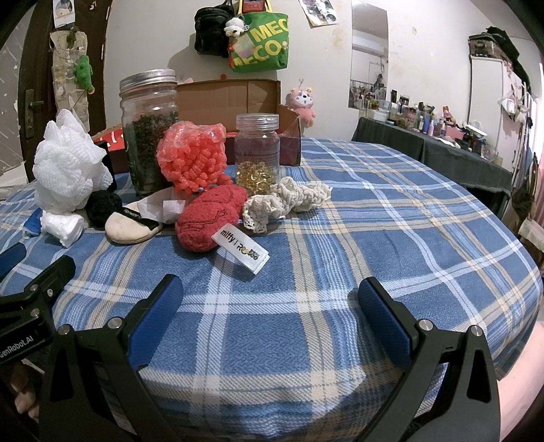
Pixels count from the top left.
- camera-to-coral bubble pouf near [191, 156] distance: 12.7 centimetres
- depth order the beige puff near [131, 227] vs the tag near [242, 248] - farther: the beige puff
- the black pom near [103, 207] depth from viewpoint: 14.2 centimetres
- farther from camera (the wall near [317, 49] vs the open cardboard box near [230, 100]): the wall
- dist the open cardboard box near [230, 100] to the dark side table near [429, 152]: 81.1 centimetres
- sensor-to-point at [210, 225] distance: 12.1 centimetres
